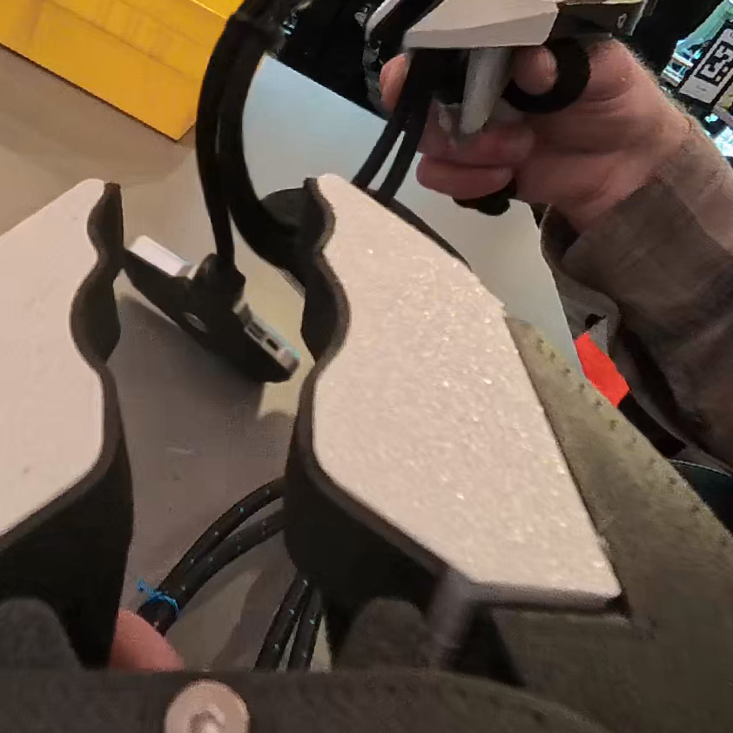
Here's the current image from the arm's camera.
Q1. distance camera pixel (689, 346)
A1. About 0.423m from the camera.

Q2. depth of pixel (253, 64)
A2. 0.188m, roughly.

Q3. Is pixel (70, 568) nearer to the point the photo was taken from than pixel (405, 250)? Reply YES or NO.
A3. YES.

Q4. Let me know the depth of pixel (305, 403).
A4. Maybe 0.082m.

Q5. How much distance separates the camera from pixel (433, 581)?
A5. Roughly 0.070m from the viewpoint.

Q6. what is distance of pixel (66, 319) to the camera
A6. 0.085m from the camera.

